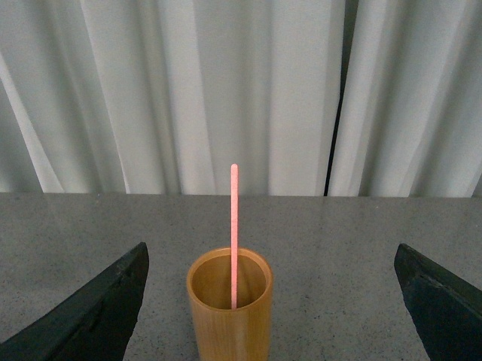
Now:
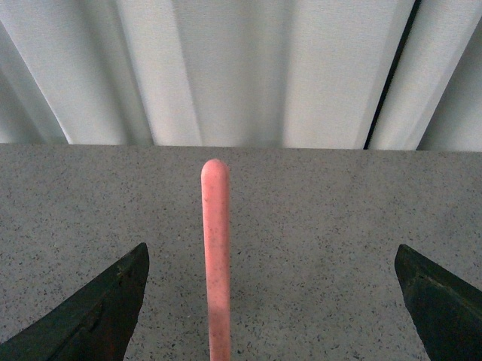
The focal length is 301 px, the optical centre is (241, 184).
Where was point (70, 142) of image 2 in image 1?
[127, 192]
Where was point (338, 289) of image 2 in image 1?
[299, 268]
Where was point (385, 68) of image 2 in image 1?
[326, 145]
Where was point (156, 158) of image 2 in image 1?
[185, 202]
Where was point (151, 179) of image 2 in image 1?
[184, 213]
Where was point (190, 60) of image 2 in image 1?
[212, 141]
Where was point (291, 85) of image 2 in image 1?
[271, 155]
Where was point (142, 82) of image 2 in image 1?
[181, 154]
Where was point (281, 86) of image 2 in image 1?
[266, 157]
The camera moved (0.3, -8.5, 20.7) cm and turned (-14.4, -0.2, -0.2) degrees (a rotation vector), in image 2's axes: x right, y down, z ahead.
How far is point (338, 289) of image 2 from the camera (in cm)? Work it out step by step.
Match in image 1: (299, 268)
Lens distortion: small
Without the rotation = (299, 268) rotated by (14.4, 0.2, 0.2) degrees = (298, 190)
Disparity in y = 190 - 289 = -99 px
Pixels from centre = 190 - 184 = 6 px
Depth = (focal length * move down - pixels from centre * move ahead) / disparity = (301 * (-8.5) - 6 * 20.7) / (-99) = (-2558.5 - 124.2) / (-99) = -2682.7 / (-99) = 27.1 cm
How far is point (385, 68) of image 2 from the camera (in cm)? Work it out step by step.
Match in image 1: (326, 145)
Lens distortion: small
Without the rotation = (326, 145) rotated by (14.4, 0.2, 0.2) degrees = (333, 64)
Disparity in x = 333 - 385 = -52 px
Pixels from centre = 333 - 241 = 92 px
Depth = (focal length * move right - pixels from centre * move ahead) / disparity = (301 * 0.3 - 92 * 20.7) / (-52) = (90.3 - 1904.4) / (-52) = -1814.1 / (-52) = 34.9 cm
